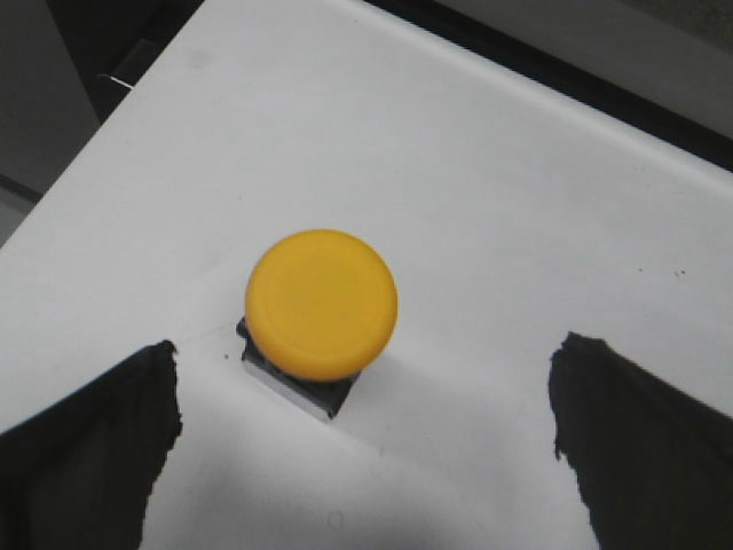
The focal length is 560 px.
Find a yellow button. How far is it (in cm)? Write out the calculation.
Position in the image: (322, 291)
Edge pixels: (268, 251), (374, 357)
Size in the image = √((374 - 268)² + (357 - 251)²) = 150 px
Actual size ≈ 3.8 cm
Depth = focal length · actual size / size in the image = 560 · 3.8 / 150 = 14.2 cm
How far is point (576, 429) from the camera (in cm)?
10.1
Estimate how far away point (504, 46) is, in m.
0.281
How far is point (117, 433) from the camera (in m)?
0.083
